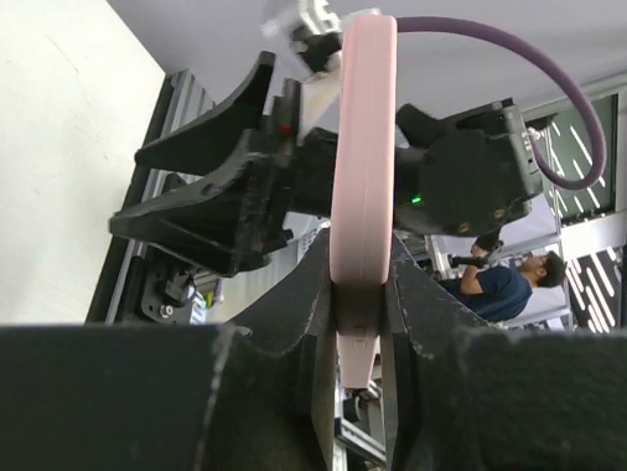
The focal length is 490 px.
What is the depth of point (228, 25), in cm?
71.1
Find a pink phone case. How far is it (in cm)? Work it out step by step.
Location: (361, 211)
Opposite edges: (333, 200), (392, 202)
Size in the image = sqrt((392 - 333)**2 + (202 - 200)**2) = 59 px
Real size ~ 1.2 cm
Distance = focal length * real size / size in the image = 490 * 1.2 / 59 = 10.0 cm
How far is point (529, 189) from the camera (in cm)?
26.2
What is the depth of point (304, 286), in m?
0.10
